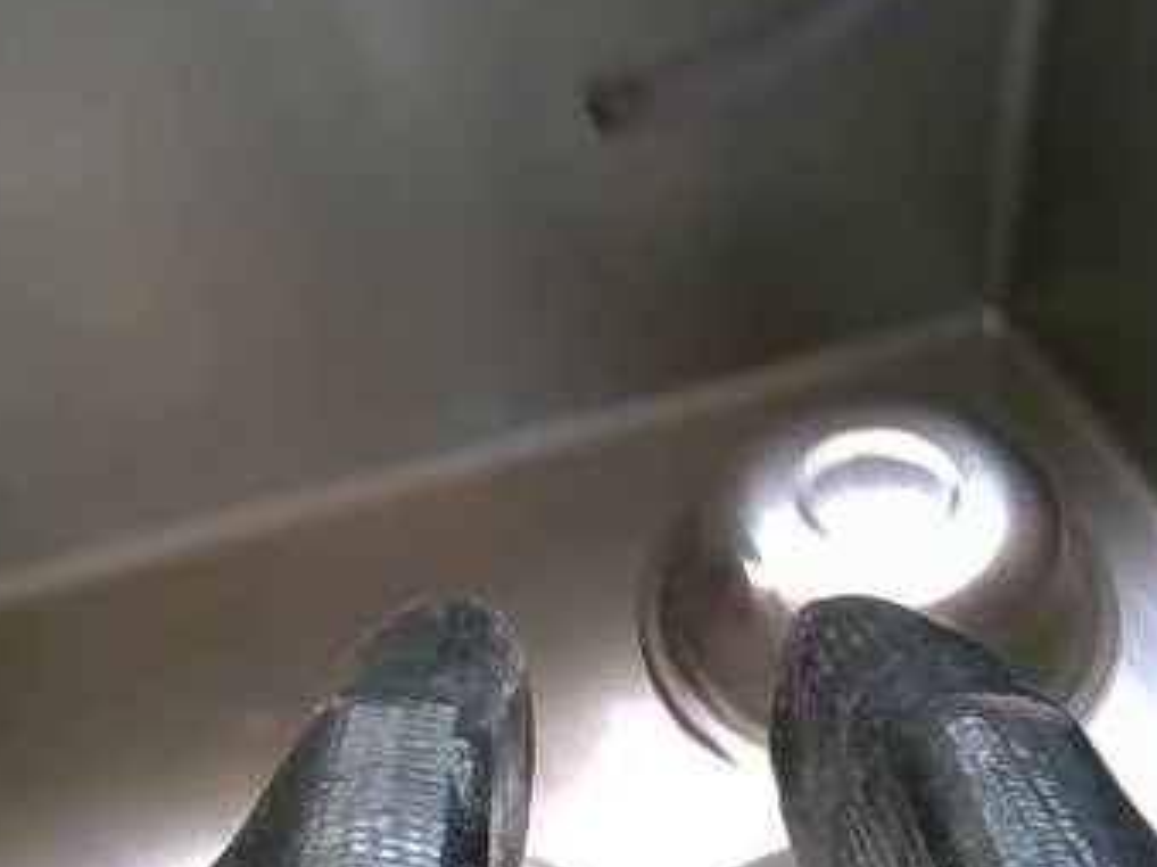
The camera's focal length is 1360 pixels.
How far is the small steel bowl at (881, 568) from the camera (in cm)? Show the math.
Real span ≈ 13.5 cm
Opposite edges: (650, 591), (1091, 549)
Span in the image = √((1091 - 650)² + (591 - 549)²) = 443 px
Distance = focal length · real span / span in the image = 1360 · 13.5 / 443 = 41.4 cm
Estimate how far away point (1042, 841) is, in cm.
6.5
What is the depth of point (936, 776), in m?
0.071
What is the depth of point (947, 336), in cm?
49.4
